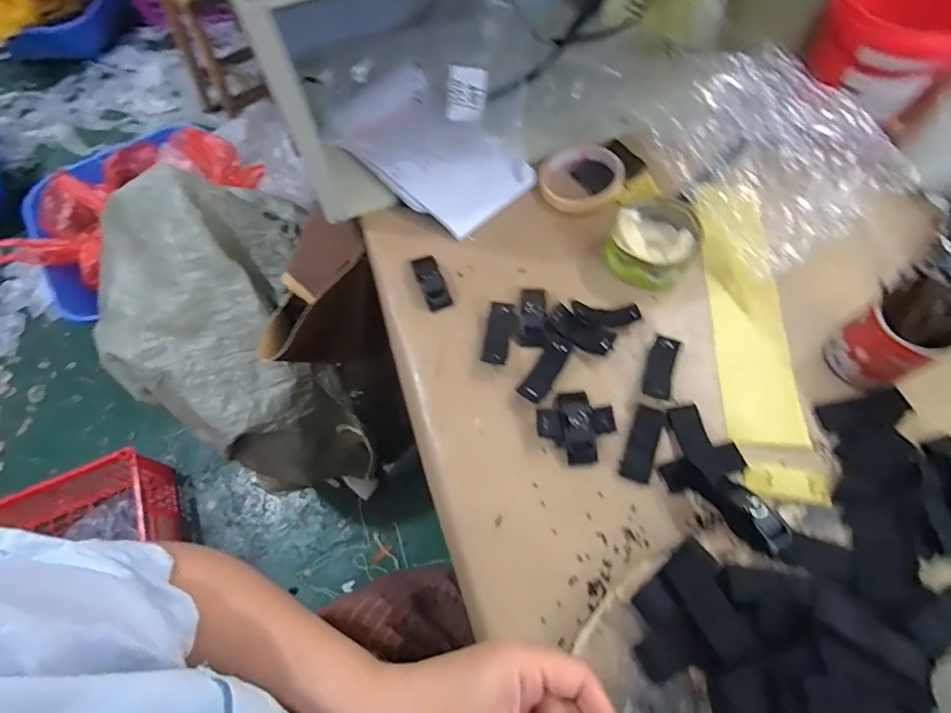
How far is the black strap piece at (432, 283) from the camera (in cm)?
47.8
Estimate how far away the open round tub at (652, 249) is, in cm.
46.7
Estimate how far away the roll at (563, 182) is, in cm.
52.8
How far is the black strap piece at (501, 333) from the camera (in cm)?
44.6
